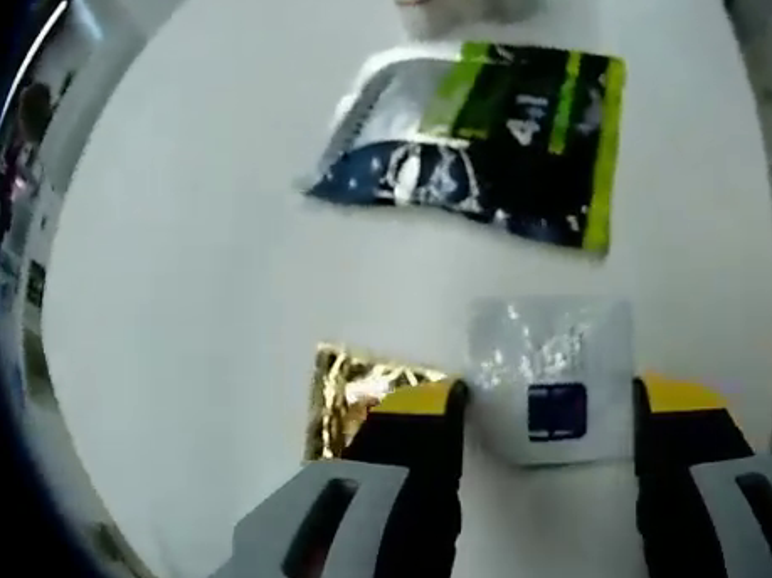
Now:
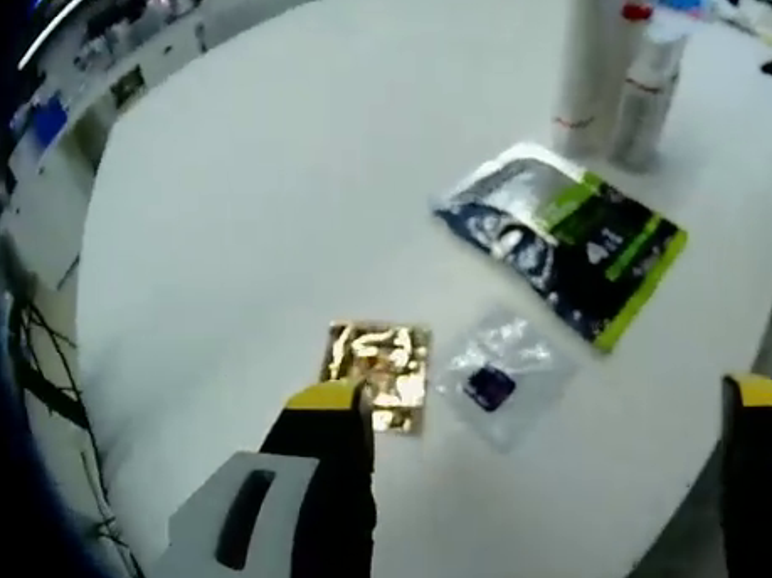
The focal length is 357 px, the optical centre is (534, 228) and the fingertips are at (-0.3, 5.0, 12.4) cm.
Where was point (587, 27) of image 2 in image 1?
out of view
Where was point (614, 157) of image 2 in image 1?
[489, 12]
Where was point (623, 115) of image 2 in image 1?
out of view
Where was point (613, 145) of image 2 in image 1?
[481, 1]
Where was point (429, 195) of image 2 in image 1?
[293, 179]
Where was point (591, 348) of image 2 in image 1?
[583, 255]
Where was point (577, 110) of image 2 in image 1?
out of view
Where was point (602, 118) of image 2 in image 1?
out of view
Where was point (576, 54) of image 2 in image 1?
out of view
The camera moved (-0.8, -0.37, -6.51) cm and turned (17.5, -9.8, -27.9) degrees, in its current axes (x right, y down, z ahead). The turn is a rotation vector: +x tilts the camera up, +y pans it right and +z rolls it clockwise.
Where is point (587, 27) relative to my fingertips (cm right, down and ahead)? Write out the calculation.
Match in image 1: out of view, so can't triangulate
Estimated depth ≈ 21.1 cm
Right of the camera ≈ 3.6 cm
Down from the camera ≈ -13.5 cm
From the fingertips = (right, down, depth) - fingertips = (3.6, -13.5, 21.1) - (-0.3, 5.0, 12.4) = (3.9, -18.5, 8.7) cm
Would closing now pinch that exact spot? no
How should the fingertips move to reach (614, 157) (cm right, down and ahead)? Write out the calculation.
Match in image 1: (489, 12)
Lens distortion: too large to triangulate
Estimated depth ≈ 29.2 cm
Right of the camera ≈ 6.7 cm
Down from the camera ≈ -6.0 cm
From the fingertips = (right, down, depth) - fingertips = (6.7, -6.0, 29.2) - (-0.3, 5.0, 12.4) = (7.0, -11.0, 16.8) cm
Would closing now pinch that exact spot? no
